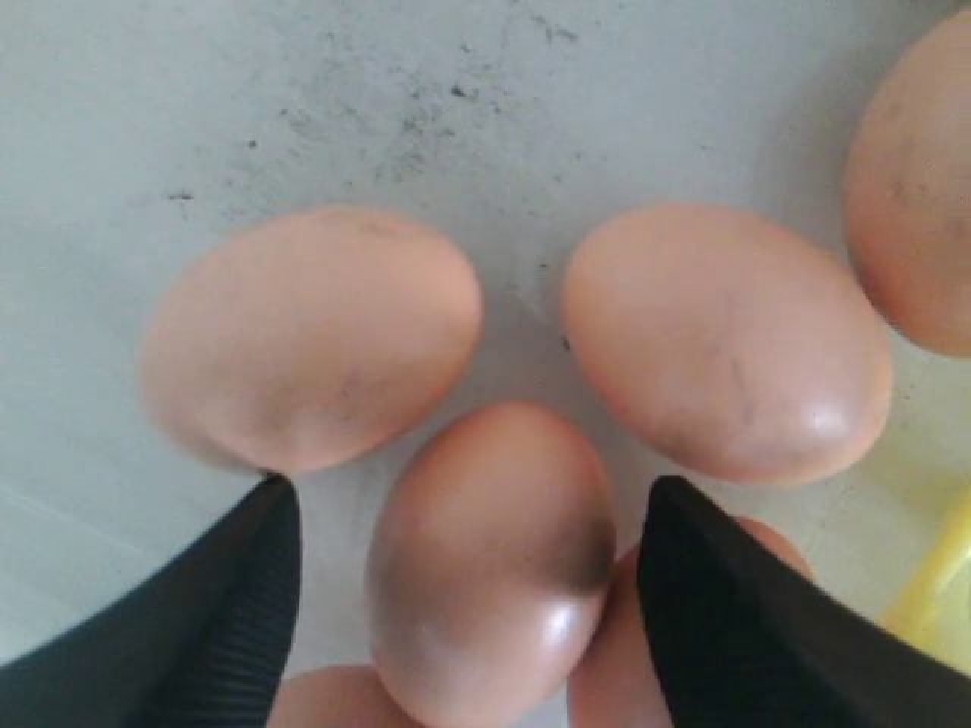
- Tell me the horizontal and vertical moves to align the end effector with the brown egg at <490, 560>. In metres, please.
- 0.002 m to the right, 0.002 m down
